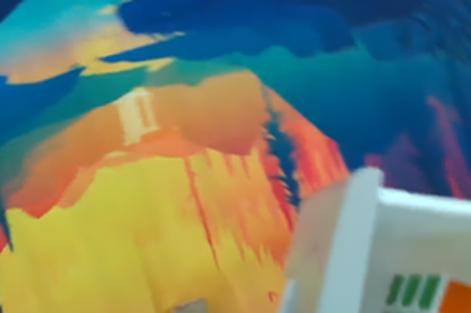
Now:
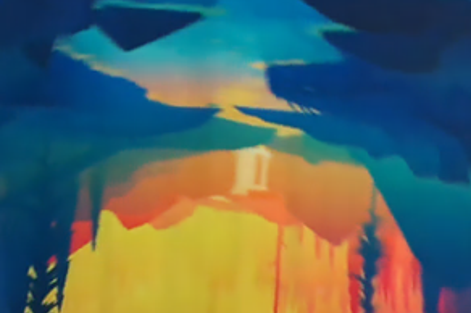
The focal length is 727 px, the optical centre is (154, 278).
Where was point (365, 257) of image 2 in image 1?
[278, 155]
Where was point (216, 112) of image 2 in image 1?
[82, 71]
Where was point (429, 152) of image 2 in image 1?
[303, 29]
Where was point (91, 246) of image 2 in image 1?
[8, 248]
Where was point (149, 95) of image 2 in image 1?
[10, 80]
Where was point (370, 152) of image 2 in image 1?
[246, 53]
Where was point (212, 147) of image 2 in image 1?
[90, 108]
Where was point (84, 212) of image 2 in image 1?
out of view
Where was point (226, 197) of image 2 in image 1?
[121, 151]
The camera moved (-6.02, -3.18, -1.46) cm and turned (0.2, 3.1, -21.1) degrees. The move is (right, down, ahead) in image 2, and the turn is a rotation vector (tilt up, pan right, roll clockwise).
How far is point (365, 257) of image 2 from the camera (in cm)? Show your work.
Same point in image 1: (278, 155)
Lens distortion: small
Without the rotation = (278, 155) rotated by (-0.2, -3.1, 21.1) degrees = (274, 204)
Parallax in x = 274 − 365 = -91 px
Pixels from centre = 274 − 154 = 120 px
Depth = (focal length × move right − pixels from centre × move ahead) ÷ parallax = (727 × (-6.02) − 120 × (-1.46)) ÷ (-91) = (-4376.54 − (-175.2)) ÷ (-91) = -4201.34 ÷ (-91) = 46.2 cm
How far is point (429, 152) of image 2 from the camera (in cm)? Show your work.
Same point in image 1: (303, 29)
Lens distortion: small
Without the rotation = (303, 29) rotated by (-0.2, -3.1, 21.1) degrees = (341, 97)
Parallax in x = 341 − 429 = -88 px
Pixels from centre = 341 − 154 = 187 px
Depth = (focal length × move right − pixels from centre × move ahead) ÷ parallax = (727 × (-6.02) − 187 × (-1.46)) ÷ (-88) = (-4376.54 − (-273.02)) ÷ (-88) = -4103.52 ÷ (-88) = 46.6 cm
